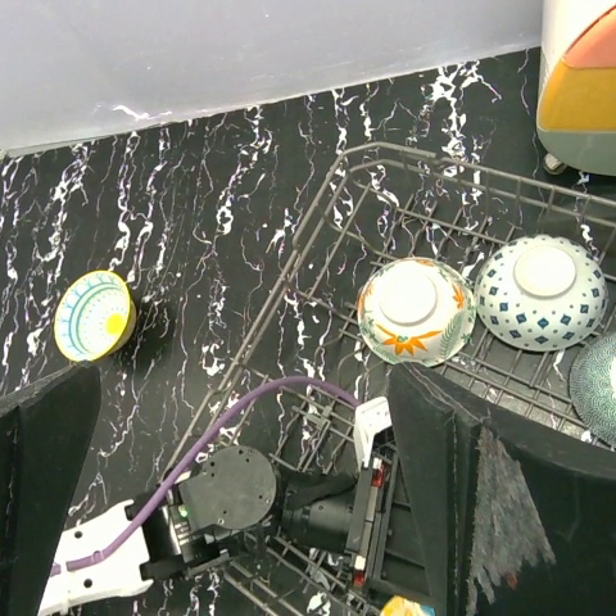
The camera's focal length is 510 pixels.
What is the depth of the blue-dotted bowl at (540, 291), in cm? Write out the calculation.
Actual span: about 10.6 cm
Opposite edges: (531, 237), (550, 350)
Span in pixels = sqrt((550 - 531)^2 + (350 - 237)^2) = 115 px
Depth = focal length * actual span / span in pixels = 510 * 10.6 / 115 = 47.0 cm
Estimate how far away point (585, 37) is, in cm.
35.8
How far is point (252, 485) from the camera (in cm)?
35.2
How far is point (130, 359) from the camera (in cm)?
67.8
